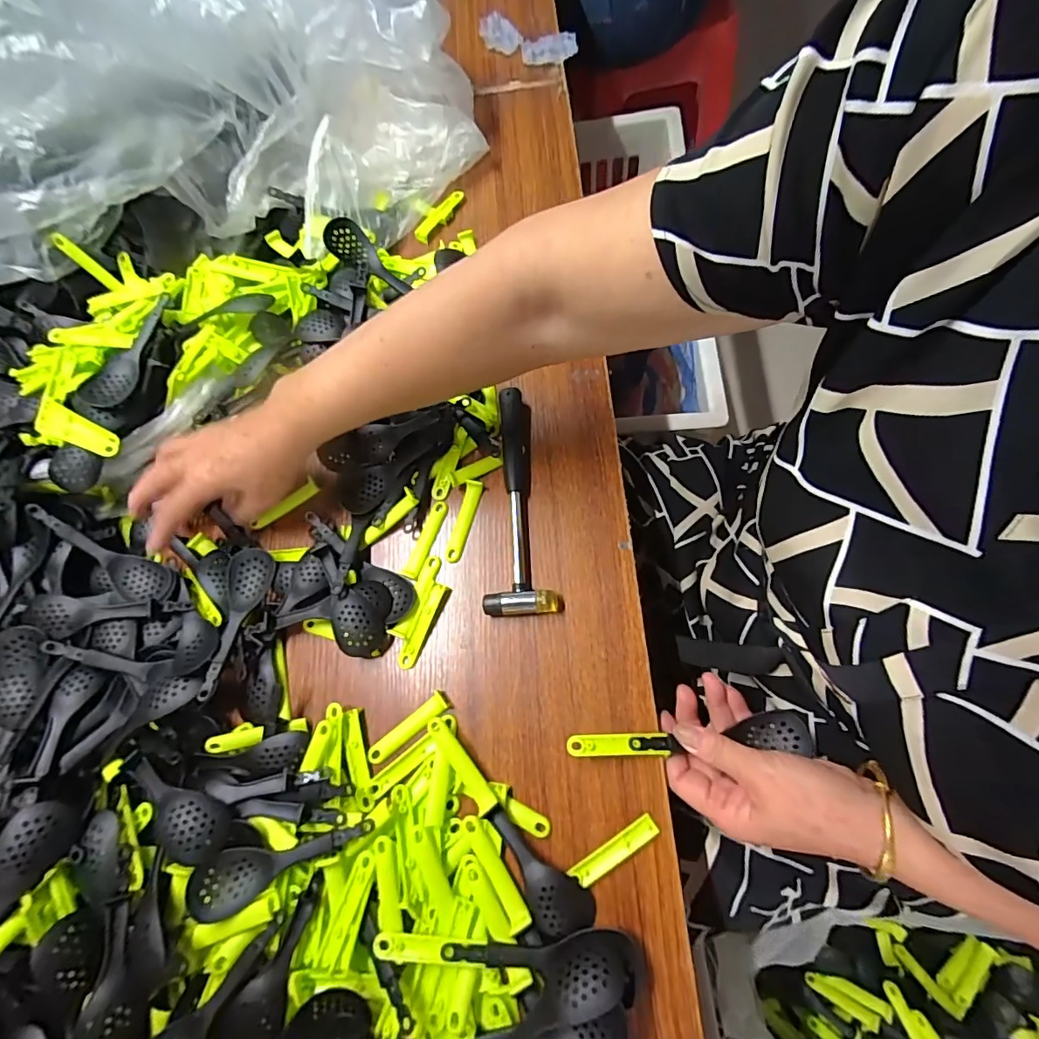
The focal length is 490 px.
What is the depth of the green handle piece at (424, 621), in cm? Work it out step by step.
Opposite edges: (443, 584), (401, 668)
Physical size across the view ≈ 8.0 cm
Size in pixels = √((443 - 401)² + (668 - 584)²) = 94 px
Distance from the camera = focal length · physical size / size in pixels = 490 · 8.0 / 94 = 41.7 cm
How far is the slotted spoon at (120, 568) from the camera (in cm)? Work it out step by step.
Opposite edges: (30, 512), (176, 582)
Physical size across the view ≈ 14.3 cm
Size in pixels = √((176 - 30)² + (582 - 512)²) = 162 px
Distance from the camera = focal length · physical size / size in pixels = 490 · 14.3 / 162 = 43.3 cm
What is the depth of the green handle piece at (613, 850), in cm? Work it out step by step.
Opposite edges: (577, 880), (655, 822)
Physical size across the view ≈ 7.0 cm
Size in pixels = √((655 - 577)² + (880 - 822)²) = 97 px
Distance from the camera = focal length · physical size / size in pixels = 490 · 7.0 / 97 = 35.4 cm
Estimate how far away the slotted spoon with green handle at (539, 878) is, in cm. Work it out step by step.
Opposite edges: (440, 721), (558, 940)
Physical size across the view ≈ 18.3 cm
Size in pixels = √((558 - 440)² + (940 - 721)²) = 249 px
Distance from the camera = focal length · physical size / size in pixels = 490 · 18.3 / 249 = 36.0 cm
